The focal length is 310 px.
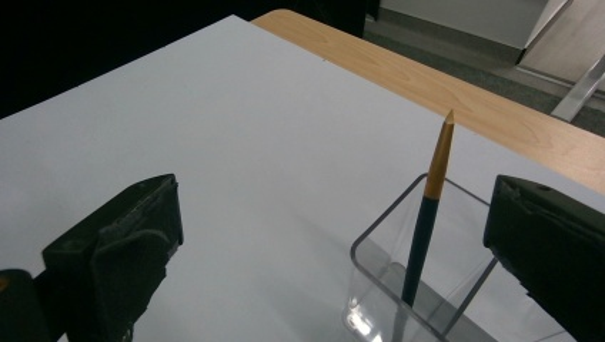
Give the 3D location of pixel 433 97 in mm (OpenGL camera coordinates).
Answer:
(155, 86, -366)

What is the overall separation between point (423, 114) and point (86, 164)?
34.1 centimetres

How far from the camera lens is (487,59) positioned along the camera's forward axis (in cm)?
148.1

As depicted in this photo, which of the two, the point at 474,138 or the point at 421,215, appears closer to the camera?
the point at 421,215

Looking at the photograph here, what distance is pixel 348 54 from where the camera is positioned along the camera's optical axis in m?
0.434

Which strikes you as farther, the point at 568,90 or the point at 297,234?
the point at 568,90

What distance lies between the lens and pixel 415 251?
0.151 m

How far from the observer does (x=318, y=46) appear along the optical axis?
0.453 meters

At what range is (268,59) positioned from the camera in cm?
40.2

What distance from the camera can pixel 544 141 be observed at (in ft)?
1.021

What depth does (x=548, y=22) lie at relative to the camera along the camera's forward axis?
145.9 centimetres

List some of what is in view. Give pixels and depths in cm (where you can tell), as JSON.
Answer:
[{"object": "pencil", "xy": [427, 214], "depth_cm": 14.2}, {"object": "clear box", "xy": [420, 278]}]

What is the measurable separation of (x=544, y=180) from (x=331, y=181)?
0.180 m

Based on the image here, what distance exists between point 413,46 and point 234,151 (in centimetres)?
162.6

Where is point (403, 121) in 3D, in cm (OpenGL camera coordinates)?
(10.3, 5.0, -31.5)

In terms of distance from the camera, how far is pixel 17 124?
34.6cm

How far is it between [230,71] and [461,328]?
1.157 ft

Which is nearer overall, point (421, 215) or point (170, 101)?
point (421, 215)
